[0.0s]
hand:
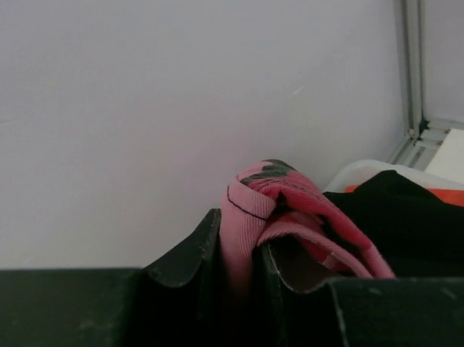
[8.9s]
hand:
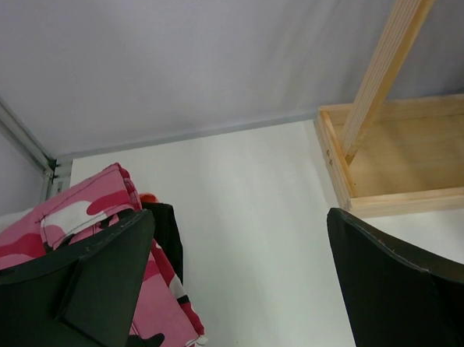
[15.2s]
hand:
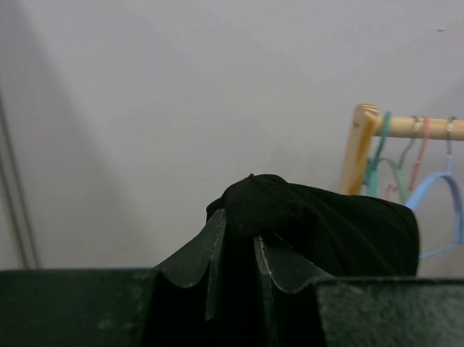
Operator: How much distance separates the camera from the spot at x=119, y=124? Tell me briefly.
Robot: About 581 mm from the camera.
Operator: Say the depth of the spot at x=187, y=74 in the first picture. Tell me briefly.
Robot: That's 261 mm.
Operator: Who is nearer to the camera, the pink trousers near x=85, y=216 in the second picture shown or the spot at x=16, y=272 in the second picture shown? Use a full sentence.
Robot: It looks like the spot at x=16, y=272 in the second picture shown is nearer.
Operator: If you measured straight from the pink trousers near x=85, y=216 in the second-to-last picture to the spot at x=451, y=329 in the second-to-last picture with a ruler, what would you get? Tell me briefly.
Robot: Roughly 329 mm in a straight line.
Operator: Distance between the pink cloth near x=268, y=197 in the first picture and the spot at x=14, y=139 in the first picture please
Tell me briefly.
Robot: 179 mm or so.
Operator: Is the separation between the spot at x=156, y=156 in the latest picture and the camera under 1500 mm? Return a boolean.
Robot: true
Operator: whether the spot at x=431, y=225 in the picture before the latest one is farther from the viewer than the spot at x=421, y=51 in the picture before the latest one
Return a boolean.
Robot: false
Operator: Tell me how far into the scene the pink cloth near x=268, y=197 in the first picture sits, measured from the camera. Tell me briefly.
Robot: 112 mm.
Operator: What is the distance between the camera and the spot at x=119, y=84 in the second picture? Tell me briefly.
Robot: Estimated at 552 mm.
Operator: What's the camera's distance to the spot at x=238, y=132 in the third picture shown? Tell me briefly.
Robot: Close to 606 mm.
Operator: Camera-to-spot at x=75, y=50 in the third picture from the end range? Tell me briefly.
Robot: Around 203 mm.
